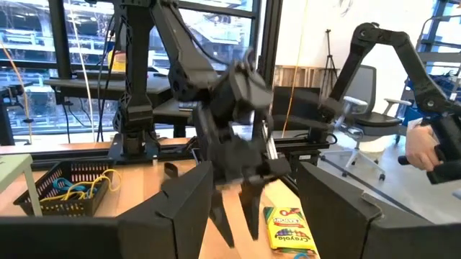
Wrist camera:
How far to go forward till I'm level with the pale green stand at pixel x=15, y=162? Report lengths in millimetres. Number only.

146

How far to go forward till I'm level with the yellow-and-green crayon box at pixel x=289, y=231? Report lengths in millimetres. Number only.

223

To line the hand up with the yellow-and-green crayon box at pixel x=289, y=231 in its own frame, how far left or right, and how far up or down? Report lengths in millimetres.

87 to the right; 244 down

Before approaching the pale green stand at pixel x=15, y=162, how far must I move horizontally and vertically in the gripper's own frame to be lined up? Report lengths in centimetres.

26.7 to the left; 7.2 down

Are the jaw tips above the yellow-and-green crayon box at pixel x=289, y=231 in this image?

yes

